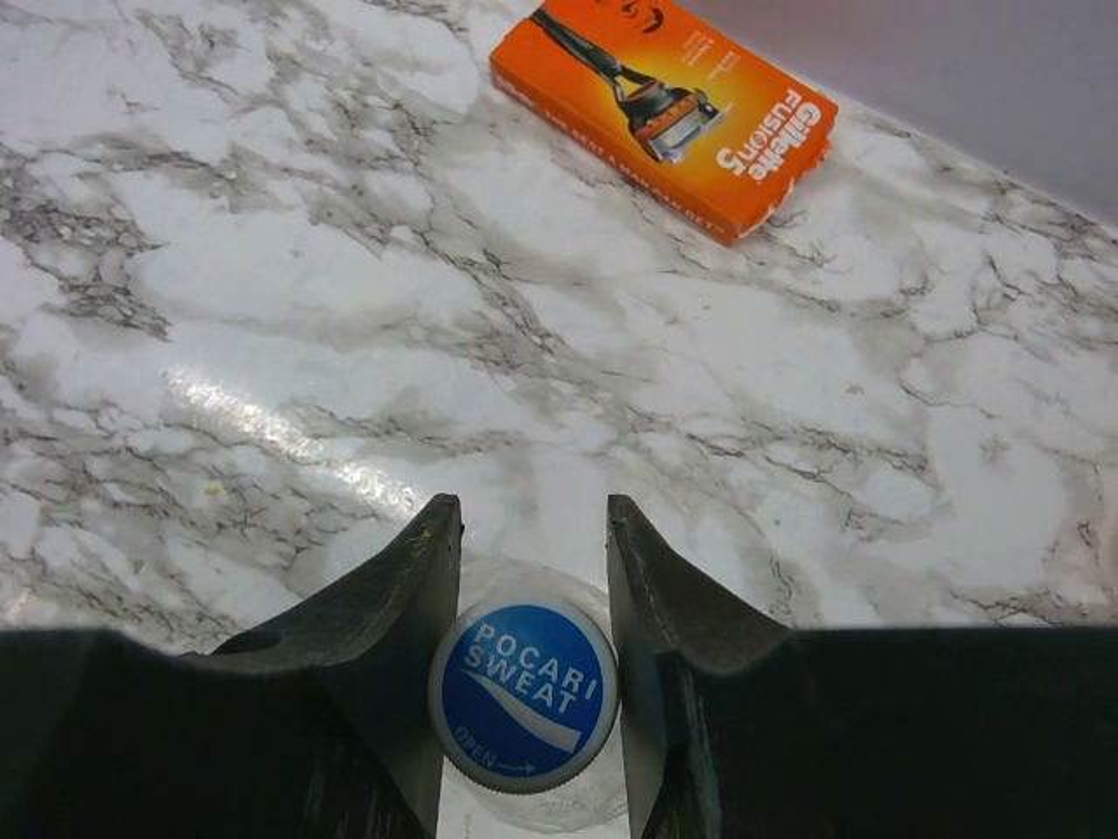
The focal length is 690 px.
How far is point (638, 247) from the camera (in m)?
0.38
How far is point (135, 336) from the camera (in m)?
0.36
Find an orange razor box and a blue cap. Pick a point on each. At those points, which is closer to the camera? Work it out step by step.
Orange razor box: pixel (704, 123), depth: about 38.1 cm
Blue cap: pixel (521, 689), depth: about 10.0 cm
Depths: 10.0 < 38.1
Answer: blue cap
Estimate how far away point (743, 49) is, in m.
0.39
